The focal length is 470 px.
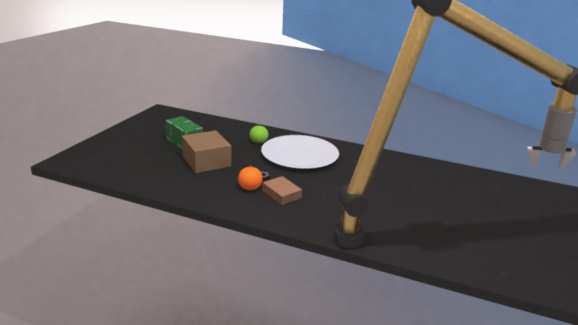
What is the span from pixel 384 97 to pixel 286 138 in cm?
71.3

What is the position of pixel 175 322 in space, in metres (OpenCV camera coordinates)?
(-0.442, 0.622, 1.826)

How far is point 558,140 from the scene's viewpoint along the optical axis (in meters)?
1.151

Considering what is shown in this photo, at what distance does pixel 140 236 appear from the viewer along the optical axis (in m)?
2.311

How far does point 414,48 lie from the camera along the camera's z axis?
97.1 cm

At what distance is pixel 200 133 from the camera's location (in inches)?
61.46

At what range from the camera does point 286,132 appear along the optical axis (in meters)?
1.795

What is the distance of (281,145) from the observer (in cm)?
166.8

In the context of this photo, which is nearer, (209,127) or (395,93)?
(395,93)

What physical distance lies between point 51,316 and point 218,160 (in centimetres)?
98.2

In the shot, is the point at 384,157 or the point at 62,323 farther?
the point at 62,323

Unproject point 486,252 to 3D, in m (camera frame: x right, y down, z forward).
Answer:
(0.494, 0.225, 1.176)

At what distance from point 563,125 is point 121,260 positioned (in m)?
1.825

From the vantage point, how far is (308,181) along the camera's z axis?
1457mm

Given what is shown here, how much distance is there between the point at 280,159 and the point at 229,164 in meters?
0.174

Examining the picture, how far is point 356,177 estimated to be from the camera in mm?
1099

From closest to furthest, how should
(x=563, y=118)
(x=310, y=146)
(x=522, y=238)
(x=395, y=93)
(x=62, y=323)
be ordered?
(x=395, y=93) → (x=563, y=118) → (x=522, y=238) → (x=310, y=146) → (x=62, y=323)
